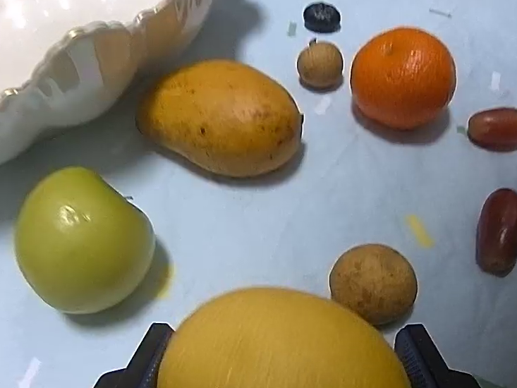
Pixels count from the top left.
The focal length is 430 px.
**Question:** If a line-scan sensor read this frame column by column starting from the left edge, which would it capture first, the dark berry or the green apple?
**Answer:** The green apple.

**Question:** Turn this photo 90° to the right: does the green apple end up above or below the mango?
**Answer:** Above.

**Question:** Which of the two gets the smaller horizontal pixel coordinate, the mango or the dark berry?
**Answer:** The mango.

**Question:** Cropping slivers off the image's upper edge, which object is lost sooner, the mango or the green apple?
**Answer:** The mango.

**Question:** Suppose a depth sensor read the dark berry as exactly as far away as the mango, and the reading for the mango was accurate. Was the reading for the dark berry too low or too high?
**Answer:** Too low.

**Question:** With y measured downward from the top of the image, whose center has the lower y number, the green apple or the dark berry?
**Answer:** The dark berry.

